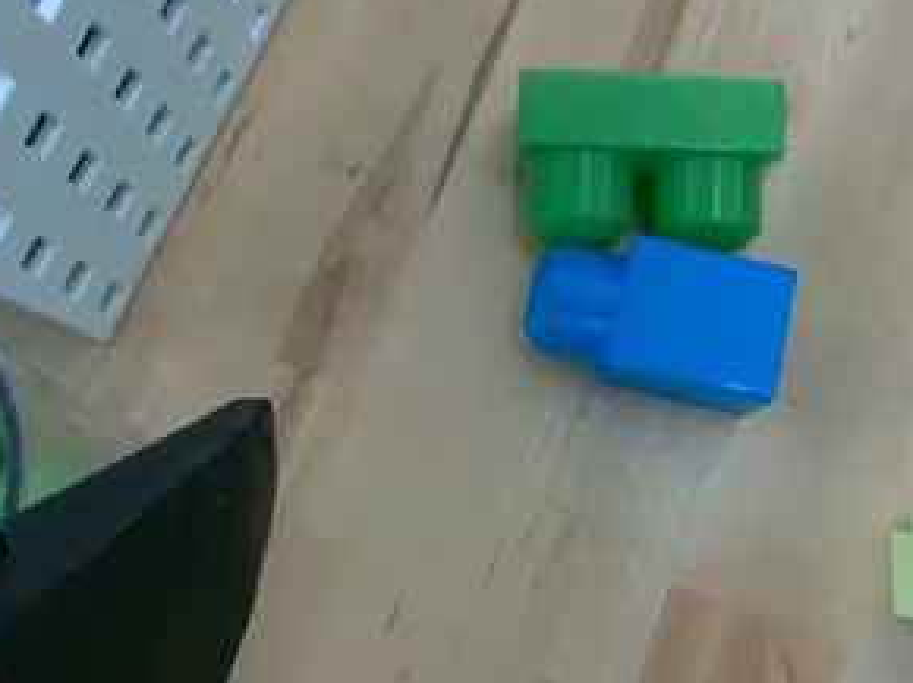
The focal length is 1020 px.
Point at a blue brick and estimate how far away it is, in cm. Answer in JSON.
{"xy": [669, 313], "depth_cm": 23.0}
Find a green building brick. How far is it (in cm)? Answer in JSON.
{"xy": [650, 143], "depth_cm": 23.9}
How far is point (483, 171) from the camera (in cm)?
27.0
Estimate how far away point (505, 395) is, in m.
0.255
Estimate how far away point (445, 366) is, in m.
0.257
